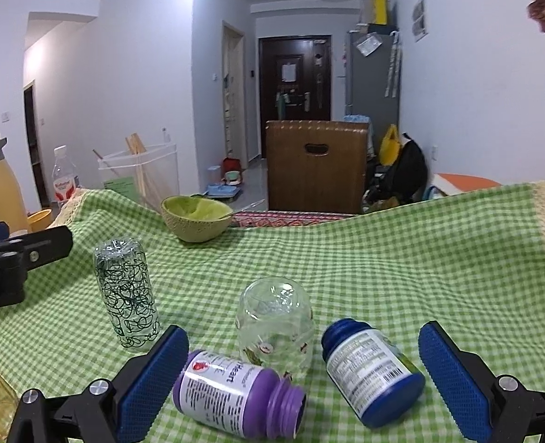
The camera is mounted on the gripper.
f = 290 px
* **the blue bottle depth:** 0.6 ft.
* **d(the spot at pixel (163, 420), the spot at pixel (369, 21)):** 12.3 ft.
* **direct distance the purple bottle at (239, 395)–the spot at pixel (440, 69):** 6.1 ft.
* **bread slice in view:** N.
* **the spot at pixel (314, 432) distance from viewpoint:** 0.6 ft.
